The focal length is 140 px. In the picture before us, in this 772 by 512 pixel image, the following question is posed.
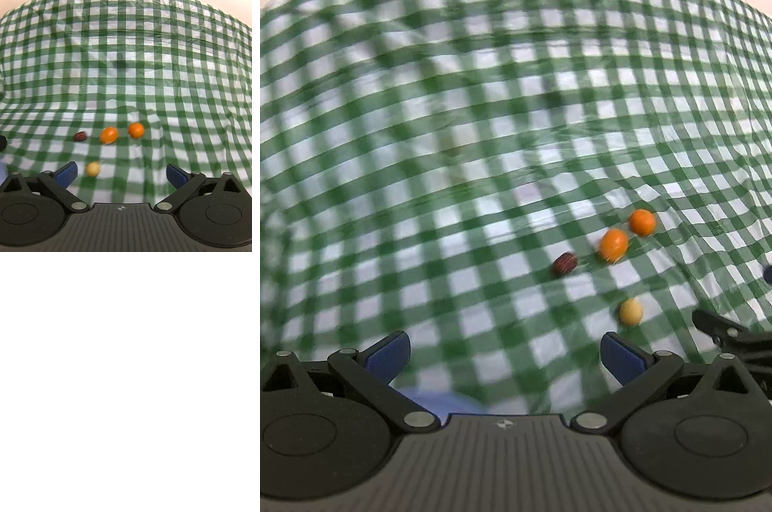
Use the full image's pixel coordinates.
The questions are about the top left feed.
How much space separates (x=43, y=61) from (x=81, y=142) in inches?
13.25

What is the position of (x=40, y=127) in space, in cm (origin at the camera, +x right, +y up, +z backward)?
(-22.6, -0.3, -33.8)

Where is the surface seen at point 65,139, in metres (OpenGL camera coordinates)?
(-0.140, -0.031, -0.314)

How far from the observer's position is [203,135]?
1.143ft

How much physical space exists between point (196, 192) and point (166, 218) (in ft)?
0.100

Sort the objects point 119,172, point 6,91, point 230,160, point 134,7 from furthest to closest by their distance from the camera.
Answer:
point 6,91
point 134,7
point 230,160
point 119,172

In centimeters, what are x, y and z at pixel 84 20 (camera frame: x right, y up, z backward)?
(-13.4, 35.4, -37.8)

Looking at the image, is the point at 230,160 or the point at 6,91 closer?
the point at 230,160

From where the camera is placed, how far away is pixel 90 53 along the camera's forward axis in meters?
0.420

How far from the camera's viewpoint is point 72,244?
3.3 centimetres

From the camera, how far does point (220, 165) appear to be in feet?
0.900

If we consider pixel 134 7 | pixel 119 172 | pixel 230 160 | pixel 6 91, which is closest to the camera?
pixel 119 172

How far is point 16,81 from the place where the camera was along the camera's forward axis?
1.341 feet

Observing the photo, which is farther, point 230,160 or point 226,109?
point 226,109

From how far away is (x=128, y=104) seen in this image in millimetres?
423

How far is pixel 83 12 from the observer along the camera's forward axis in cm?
36.4

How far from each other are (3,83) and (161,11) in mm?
641

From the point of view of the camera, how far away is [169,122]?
38.1 centimetres

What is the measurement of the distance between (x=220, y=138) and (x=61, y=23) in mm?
617

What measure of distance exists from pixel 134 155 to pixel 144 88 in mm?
239

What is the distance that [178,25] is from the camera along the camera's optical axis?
1.292 ft

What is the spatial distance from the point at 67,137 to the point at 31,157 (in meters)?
0.098

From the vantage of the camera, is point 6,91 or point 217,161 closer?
point 217,161
